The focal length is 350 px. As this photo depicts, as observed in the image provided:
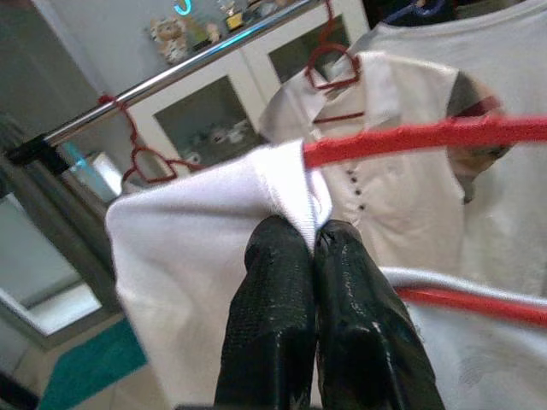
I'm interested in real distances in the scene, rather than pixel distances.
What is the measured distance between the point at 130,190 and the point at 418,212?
0.477m

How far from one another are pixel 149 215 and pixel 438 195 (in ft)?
1.648

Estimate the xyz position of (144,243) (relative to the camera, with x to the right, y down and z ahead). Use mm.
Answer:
(-47, 14, 126)

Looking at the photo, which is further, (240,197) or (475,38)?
(475,38)

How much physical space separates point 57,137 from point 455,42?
570 mm

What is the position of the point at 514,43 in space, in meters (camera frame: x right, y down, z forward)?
(0.332, -0.225, 0.477)

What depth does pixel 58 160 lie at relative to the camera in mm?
467

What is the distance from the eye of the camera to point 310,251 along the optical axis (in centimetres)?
7.8

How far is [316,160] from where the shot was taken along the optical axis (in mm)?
99

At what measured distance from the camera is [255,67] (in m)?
0.953

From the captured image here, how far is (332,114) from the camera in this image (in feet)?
1.756

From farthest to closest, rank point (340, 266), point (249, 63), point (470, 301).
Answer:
1. point (249, 63)
2. point (470, 301)
3. point (340, 266)

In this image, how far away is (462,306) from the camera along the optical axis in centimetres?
9.5

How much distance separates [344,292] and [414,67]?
0.458 m

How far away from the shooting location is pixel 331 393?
0.065 m

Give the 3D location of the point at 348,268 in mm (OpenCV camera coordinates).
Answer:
(14, 12, 68)

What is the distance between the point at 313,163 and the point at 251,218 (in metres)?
0.023

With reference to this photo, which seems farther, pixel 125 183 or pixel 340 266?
pixel 125 183

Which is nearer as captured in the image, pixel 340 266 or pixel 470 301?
pixel 340 266

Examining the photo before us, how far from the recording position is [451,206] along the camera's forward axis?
1.728ft

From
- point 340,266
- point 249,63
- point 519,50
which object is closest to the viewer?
point 340,266

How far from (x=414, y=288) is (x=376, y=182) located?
0.493m

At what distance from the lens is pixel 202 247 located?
0.118 meters
